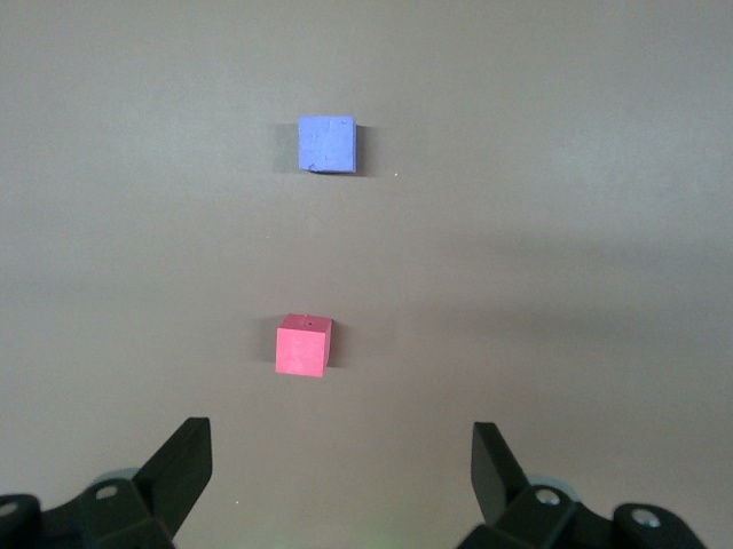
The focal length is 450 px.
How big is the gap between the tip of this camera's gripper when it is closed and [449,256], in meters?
0.436

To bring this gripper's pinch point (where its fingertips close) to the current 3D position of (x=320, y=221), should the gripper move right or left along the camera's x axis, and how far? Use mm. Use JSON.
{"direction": "left", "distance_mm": 54}

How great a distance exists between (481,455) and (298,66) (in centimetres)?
51.9

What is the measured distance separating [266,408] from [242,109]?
1.324 feet

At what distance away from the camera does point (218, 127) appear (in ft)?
1.814

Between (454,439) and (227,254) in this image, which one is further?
(454,439)

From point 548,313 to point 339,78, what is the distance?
401mm

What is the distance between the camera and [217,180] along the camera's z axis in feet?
1.858

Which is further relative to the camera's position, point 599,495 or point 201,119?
point 599,495

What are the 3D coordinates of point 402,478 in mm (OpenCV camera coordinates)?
(47, 290, 643)

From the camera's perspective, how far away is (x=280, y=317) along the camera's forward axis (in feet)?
1.970

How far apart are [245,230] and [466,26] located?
1.203 feet

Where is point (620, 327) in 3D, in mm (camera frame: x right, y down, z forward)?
(332, 64, 586)

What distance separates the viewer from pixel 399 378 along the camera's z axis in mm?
612

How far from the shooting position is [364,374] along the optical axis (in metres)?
0.613

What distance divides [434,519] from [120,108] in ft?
2.332

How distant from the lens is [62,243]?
590 mm

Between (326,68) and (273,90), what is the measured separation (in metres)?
0.071

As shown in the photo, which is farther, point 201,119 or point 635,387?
point 635,387

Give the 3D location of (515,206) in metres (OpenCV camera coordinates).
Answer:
(0.184, -0.092, 0.559)

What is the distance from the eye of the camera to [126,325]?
61.1cm

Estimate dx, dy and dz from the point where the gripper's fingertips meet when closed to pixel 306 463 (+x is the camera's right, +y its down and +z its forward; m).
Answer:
(-0.083, 0.207, 0.480)

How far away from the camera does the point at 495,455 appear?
12.6cm

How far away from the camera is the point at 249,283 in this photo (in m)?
0.592

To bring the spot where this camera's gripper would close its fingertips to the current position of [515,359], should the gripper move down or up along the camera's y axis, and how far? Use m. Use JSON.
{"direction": "down", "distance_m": 0.047}
